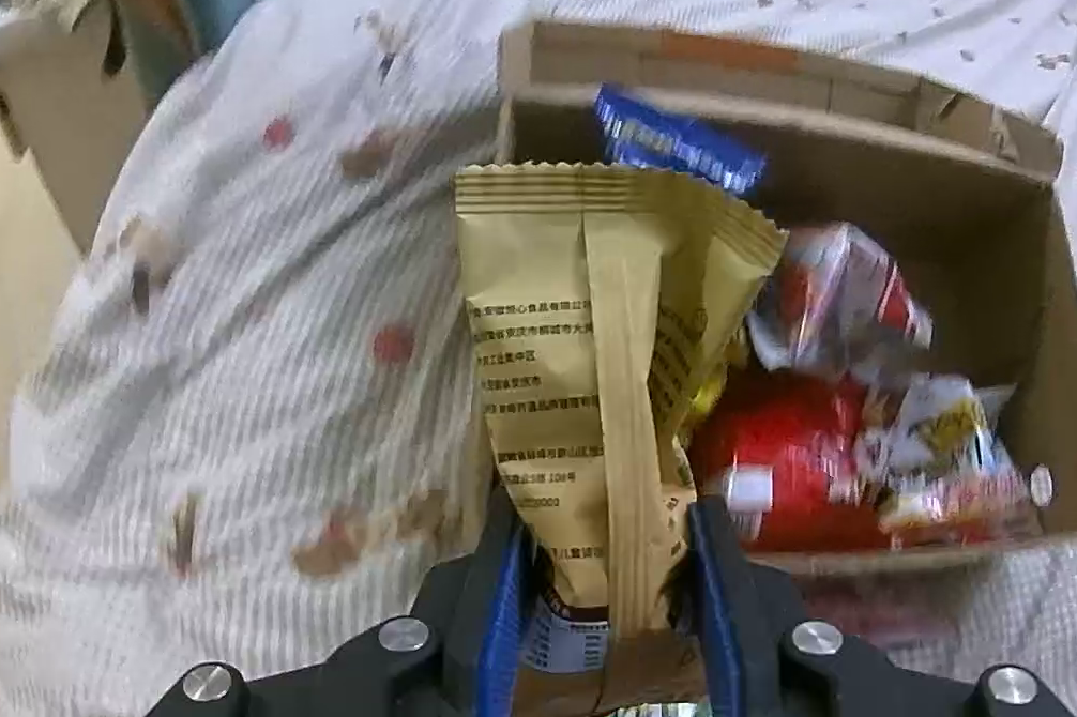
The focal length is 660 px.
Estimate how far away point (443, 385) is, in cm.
32.8
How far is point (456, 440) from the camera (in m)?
0.30
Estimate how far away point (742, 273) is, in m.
0.10
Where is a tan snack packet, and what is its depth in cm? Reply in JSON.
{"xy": [611, 284], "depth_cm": 10.0}
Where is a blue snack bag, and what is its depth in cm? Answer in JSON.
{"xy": [653, 139], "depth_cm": 25.6}
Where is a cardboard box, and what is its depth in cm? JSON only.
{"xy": [944, 178], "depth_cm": 28.8}
